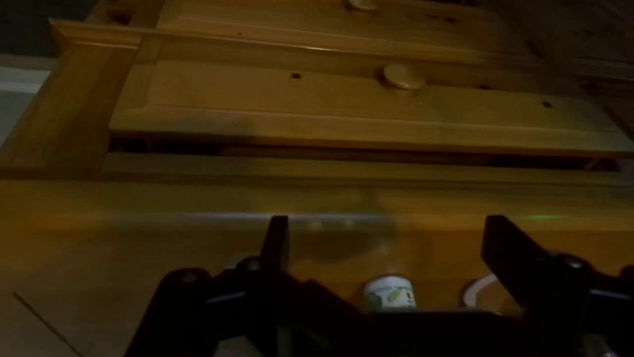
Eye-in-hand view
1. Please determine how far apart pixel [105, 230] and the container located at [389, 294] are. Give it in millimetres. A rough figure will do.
210
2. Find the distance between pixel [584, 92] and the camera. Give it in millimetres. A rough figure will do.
474
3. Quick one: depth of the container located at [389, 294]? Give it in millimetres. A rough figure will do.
295
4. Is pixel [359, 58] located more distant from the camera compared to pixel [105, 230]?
Yes.
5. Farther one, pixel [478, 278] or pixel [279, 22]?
pixel [279, 22]
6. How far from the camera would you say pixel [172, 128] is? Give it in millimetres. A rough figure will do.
313
